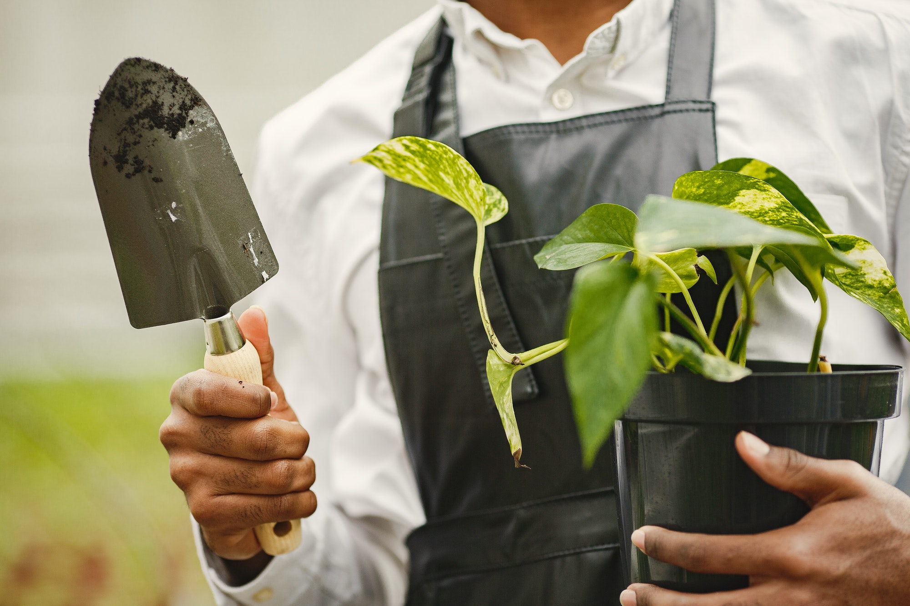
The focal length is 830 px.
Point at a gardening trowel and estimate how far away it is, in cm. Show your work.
Position in the image: (179, 222)
Edges: (128, 62), (288, 549)
Span in pixels = √((288 - 128)² + (549 - 62)²) = 513 px
Real span ≈ 29.3 cm
Depth = focal length · real span / span in pixels = 830 · 29.3 / 513 = 47.4 cm
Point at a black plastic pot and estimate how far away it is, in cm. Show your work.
Position in the image: (709, 462)
Edges: (621, 511), (900, 369)
Span in pixels = √((900 - 621)² + (511 - 369)²) = 313 px
Real span ≈ 14.3 cm
Depth = focal length · real span / span in pixels = 830 · 14.3 / 313 = 37.9 cm
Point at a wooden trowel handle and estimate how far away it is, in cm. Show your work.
Position in the image: (252, 374)
Edges: (223, 318), (285, 552)
Span in pixels = √((285 - 223)² + (552 - 318)²) = 242 px
Real span ≈ 14.5 cm
Depth = focal length · real span / span in pixels = 830 · 14.5 / 242 = 49.7 cm
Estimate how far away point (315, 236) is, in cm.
72.4
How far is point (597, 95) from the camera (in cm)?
64.2
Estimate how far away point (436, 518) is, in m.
0.66
